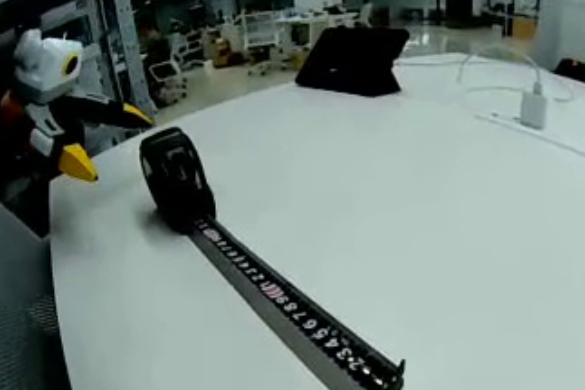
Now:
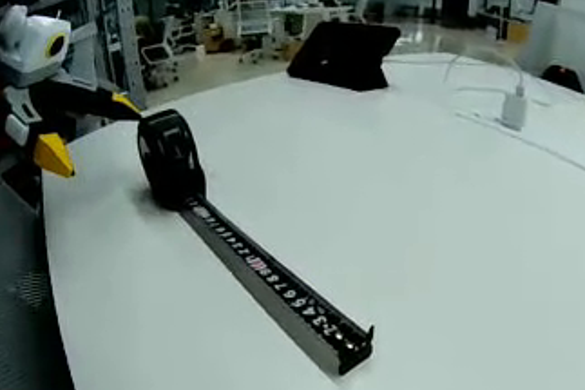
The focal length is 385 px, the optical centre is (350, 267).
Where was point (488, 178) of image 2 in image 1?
[512, 182]
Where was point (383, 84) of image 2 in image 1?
[394, 88]
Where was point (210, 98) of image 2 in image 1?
[219, 114]
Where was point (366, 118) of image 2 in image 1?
[380, 125]
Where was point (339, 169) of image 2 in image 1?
[355, 181]
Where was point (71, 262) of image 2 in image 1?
[78, 291]
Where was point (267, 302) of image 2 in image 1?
[285, 333]
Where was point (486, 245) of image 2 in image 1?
[517, 256]
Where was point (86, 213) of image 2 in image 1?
[92, 237]
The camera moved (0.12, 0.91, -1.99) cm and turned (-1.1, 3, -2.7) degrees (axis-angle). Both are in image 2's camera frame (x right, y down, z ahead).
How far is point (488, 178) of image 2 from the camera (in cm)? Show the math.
In image 1: (512, 182)
Lens distortion: too large to triangulate
Depth by eye ≈ 35.8 cm
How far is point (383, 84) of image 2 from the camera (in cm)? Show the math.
In image 1: (394, 88)
Lens distortion: too large to triangulate
Depth by eye ≈ 61.0 cm
